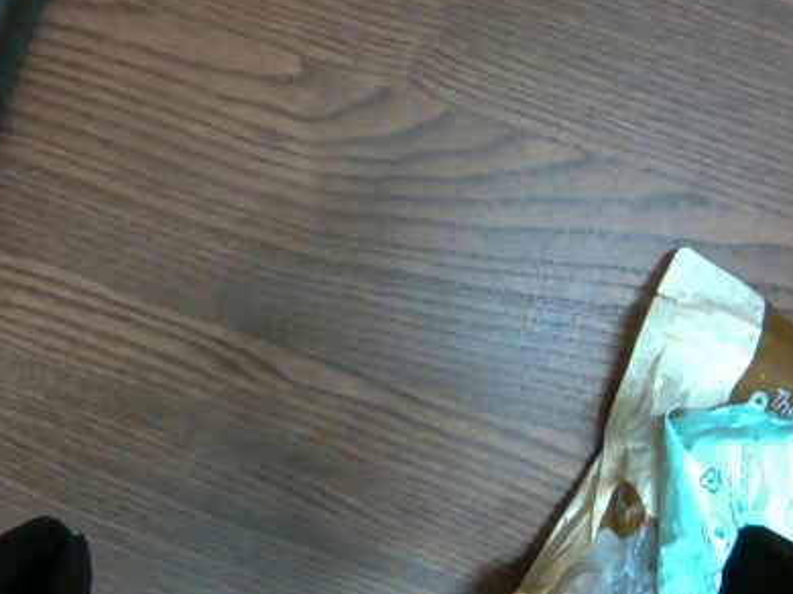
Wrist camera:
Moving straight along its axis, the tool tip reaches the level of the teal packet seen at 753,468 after 120 millimeters.
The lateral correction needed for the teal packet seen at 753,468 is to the right.
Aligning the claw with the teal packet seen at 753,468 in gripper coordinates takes 131 millimeters right and 79 millimeters down.
